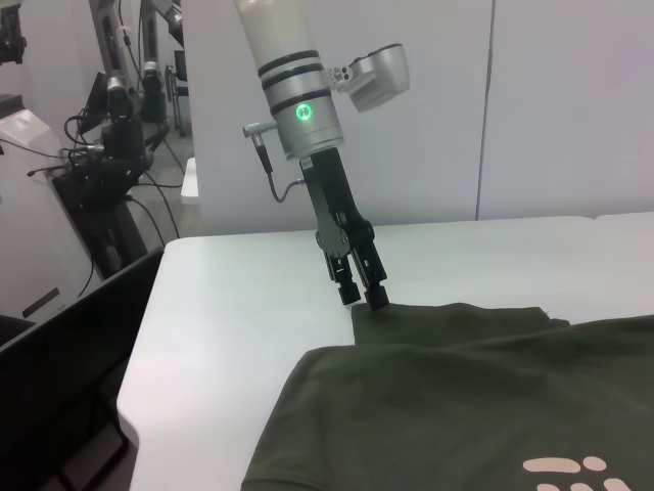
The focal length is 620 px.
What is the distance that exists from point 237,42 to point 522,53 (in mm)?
363

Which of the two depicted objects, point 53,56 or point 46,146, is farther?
point 53,56

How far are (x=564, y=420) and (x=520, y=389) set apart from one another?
43 mm

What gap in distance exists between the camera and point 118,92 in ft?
4.806

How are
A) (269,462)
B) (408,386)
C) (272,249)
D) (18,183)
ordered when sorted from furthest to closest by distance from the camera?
(18,183) → (272,249) → (408,386) → (269,462)

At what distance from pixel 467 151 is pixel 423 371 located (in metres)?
0.440

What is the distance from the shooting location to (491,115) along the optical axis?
83.3 cm

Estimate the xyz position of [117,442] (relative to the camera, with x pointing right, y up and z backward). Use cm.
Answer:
(-25.4, -22.9, -73.5)

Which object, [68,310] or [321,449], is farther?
[68,310]

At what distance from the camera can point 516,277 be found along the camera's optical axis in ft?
2.265

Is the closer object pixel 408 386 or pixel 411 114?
pixel 408 386

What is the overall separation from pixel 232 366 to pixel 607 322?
1.107ft

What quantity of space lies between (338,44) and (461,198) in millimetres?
276

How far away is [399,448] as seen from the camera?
1.360 feet

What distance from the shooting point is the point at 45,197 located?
167.3 cm

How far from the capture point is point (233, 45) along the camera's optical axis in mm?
771

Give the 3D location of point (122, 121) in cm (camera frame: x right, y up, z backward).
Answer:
(-49.9, 30.0, -147.5)

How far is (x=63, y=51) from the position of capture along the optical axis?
3.073 meters

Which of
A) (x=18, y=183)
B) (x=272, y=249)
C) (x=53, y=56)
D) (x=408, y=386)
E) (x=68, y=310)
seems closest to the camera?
(x=408, y=386)

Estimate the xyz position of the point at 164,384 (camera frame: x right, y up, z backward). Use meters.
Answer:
(-0.136, -0.109, -0.500)

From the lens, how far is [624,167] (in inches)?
34.59

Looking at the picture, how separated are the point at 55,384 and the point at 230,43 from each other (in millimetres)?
442

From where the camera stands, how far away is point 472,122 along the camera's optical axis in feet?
2.742
